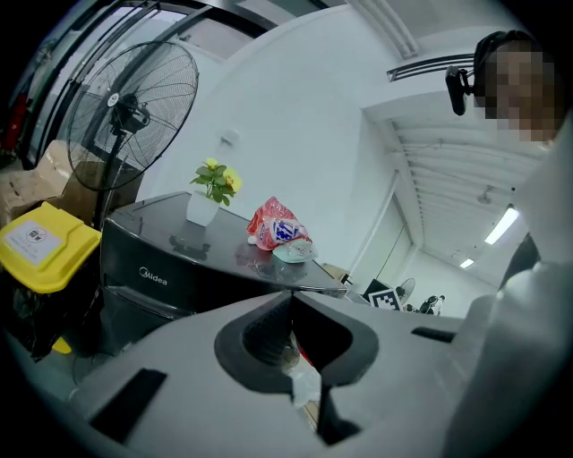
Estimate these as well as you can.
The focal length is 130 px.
how far between the spot at pixel (288, 167) and the spot at pixel (189, 290)
1) 90.6in
2) 137.9in
3) 59.4in
4) 39.0in
4
Compare the spot at pixel (405, 190) with the spot at pixel (189, 290): which one is closer to the camera?
1) the spot at pixel (189, 290)
2) the spot at pixel (405, 190)
1
Quick one: the spot at pixel (288, 167) or the spot at pixel (396, 126), which is farther out from the camera?
1) the spot at pixel (396, 126)
2) the spot at pixel (288, 167)
1
How far does the camera sit from the spot at pixel (219, 238)?
1) 11.3in
2) 5.5in
1
